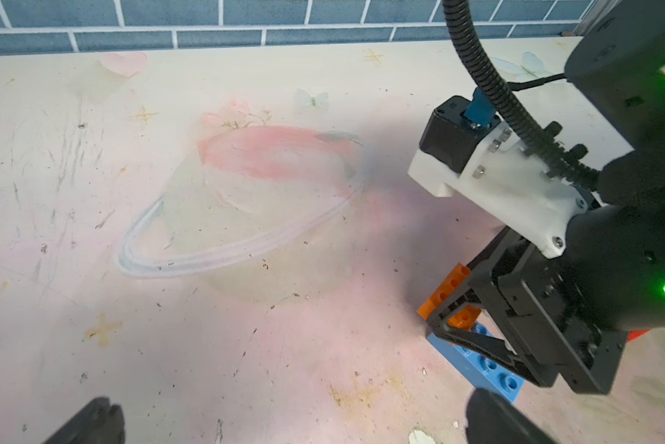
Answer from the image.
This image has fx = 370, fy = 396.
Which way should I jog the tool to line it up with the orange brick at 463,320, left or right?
right

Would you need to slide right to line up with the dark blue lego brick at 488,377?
yes

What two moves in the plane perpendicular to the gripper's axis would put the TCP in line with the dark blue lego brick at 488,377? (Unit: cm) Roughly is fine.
right by 13, down by 12

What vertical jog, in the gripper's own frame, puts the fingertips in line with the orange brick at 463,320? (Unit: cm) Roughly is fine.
down by 9

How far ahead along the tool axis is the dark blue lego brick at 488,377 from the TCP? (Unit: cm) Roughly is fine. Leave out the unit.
10

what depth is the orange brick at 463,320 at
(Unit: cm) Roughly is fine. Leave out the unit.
23

